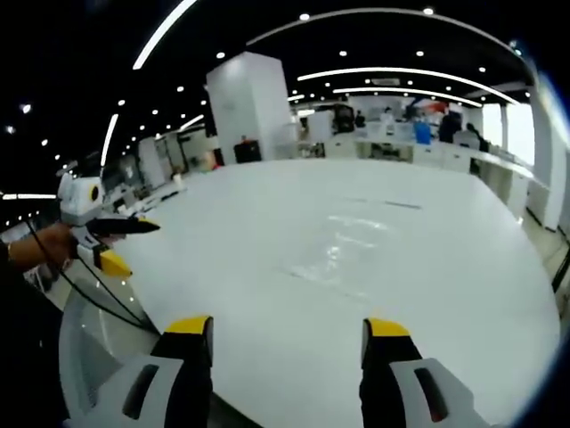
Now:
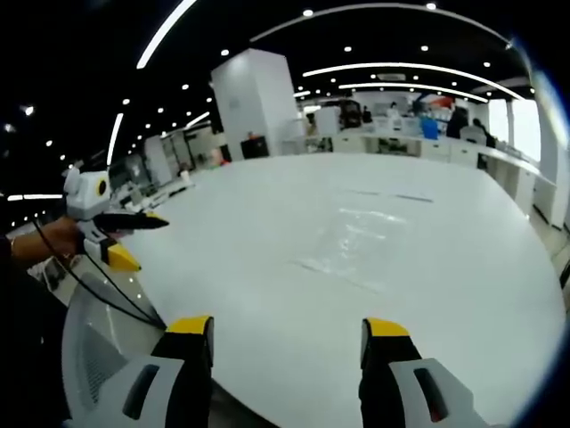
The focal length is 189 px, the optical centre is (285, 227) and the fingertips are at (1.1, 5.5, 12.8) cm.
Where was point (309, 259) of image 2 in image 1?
[297, 267]
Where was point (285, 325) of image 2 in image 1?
[274, 331]
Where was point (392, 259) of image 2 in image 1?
[380, 266]
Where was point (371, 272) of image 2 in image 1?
[359, 280]
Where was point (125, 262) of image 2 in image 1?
[117, 268]
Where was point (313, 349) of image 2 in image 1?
[301, 355]
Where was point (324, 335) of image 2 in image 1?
[312, 342]
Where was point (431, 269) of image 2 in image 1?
[420, 277]
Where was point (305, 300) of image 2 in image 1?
[293, 308]
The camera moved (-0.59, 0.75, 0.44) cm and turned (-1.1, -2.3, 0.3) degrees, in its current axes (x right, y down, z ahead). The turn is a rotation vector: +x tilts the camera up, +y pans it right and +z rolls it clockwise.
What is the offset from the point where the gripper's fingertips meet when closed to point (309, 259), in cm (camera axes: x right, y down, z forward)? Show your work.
Match in image 1: (297, 267)
Lens distortion: small
Without the rotation = (297, 267) rotated by (1.1, 2.3, -0.3) degrees = (305, 263)
Parallax in x = 305 − 309 = -4 px, too small to triangulate
Estimated depth ≈ 33.5 cm
Right of the camera = (x − centre x) × depth ÷ focal length = (309 − 285) × 33.5 ÷ 189 = 4.3 cm
Down from the camera = (y − centre y) × depth ÷ focal length = (259 − 227) × 33.5 ÷ 189 = 5.7 cm
From the fingertips = (right, down, depth) − fingertips = (4.3, 5.7, 33.5) − (1.1, 5.5, 12.8) = (3.2, 0.2, 20.7) cm
Between the fingers? no
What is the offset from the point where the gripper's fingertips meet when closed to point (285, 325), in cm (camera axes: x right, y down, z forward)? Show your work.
Match in image 1: (274, 331)
Lens distortion: too large to triangulate
Estimated depth ≈ 23.0 cm
Right of the camera ≈ -0.1 cm
Down from the camera ≈ 13.1 cm
From the fingertips = (right, down, depth) − fingertips = (-0.1, 13.1, 23.0) − (1.1, 5.5, 12.8) = (-1.2, 7.6, 10.2) cm
Between the fingers? no
